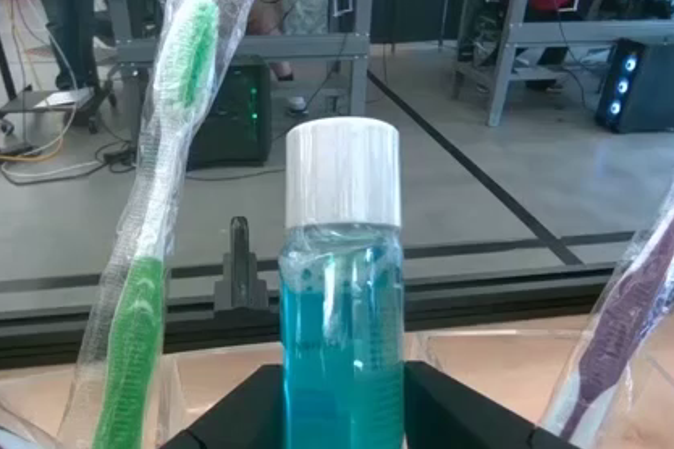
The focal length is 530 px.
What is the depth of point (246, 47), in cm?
267.8
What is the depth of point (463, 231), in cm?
222.2
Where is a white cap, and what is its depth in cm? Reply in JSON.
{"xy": [343, 175], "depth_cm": 9.3}
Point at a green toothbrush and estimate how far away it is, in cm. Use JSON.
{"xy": [147, 272], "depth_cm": 12.5}
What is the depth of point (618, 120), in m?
3.153
